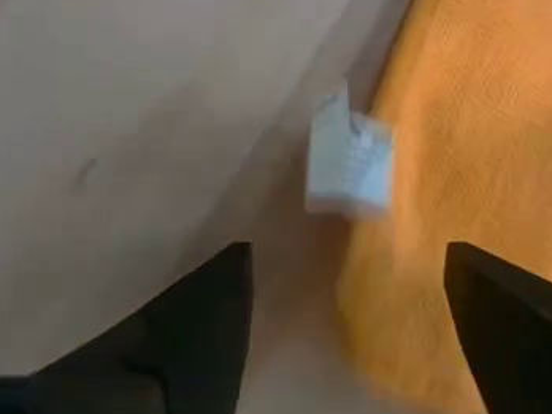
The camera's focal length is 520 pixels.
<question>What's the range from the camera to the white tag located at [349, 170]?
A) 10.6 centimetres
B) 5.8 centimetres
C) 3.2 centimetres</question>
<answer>A)</answer>
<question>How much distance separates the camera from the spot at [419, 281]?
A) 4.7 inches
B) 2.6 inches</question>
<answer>A)</answer>
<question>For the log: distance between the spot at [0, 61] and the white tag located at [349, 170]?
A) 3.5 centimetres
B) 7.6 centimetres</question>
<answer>B)</answer>
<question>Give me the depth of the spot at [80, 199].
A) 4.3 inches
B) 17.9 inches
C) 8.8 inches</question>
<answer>A)</answer>
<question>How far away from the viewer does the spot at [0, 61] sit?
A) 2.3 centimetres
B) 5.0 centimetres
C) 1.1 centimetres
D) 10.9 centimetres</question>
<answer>D)</answer>
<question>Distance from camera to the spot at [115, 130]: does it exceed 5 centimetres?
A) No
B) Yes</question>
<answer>B)</answer>
